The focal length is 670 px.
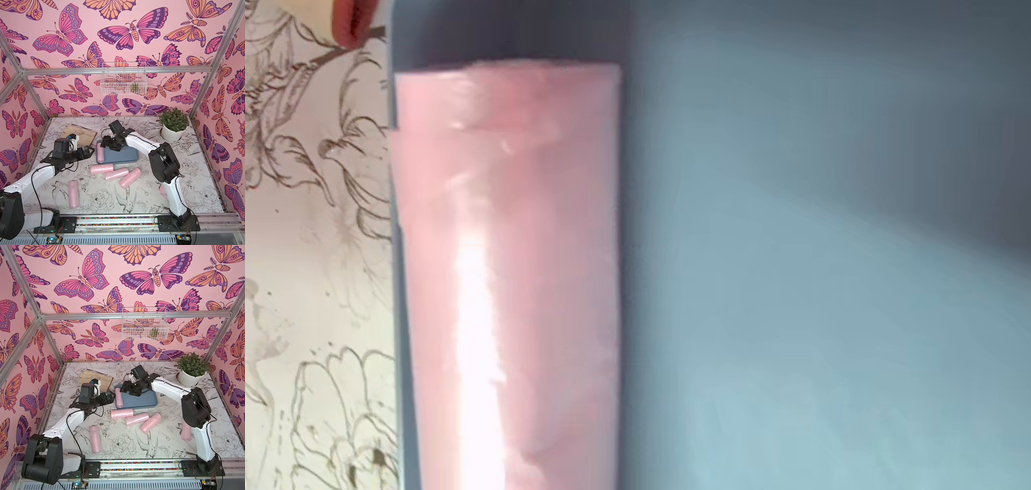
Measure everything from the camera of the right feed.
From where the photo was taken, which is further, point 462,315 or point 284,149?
point 284,149

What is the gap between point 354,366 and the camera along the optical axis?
0.232m

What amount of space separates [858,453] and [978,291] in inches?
1.61

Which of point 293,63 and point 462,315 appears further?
point 293,63

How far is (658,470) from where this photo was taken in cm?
18.1

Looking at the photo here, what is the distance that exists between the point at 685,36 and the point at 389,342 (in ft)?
0.454

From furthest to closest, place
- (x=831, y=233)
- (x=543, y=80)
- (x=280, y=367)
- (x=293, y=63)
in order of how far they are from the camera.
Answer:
(x=280, y=367) → (x=293, y=63) → (x=831, y=233) → (x=543, y=80)

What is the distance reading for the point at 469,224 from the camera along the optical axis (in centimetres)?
13.3

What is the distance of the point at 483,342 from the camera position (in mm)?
139

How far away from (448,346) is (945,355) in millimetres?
99

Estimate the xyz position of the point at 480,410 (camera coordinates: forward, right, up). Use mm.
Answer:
(143, -35, -33)

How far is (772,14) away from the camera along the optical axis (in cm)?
14.6

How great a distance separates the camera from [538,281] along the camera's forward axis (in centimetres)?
13.7

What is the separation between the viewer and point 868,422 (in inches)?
6.17

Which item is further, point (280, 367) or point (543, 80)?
point (280, 367)

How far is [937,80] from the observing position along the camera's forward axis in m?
0.137

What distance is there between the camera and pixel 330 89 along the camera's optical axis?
8.31 inches

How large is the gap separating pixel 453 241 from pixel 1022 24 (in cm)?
10.9

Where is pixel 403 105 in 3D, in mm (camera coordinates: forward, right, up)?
(130, -48, 27)

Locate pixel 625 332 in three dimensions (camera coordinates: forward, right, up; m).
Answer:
(0.177, -0.005, -0.020)

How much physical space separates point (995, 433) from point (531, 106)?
0.106 m

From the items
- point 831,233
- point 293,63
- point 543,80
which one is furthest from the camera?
point 293,63

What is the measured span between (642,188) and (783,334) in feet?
0.145
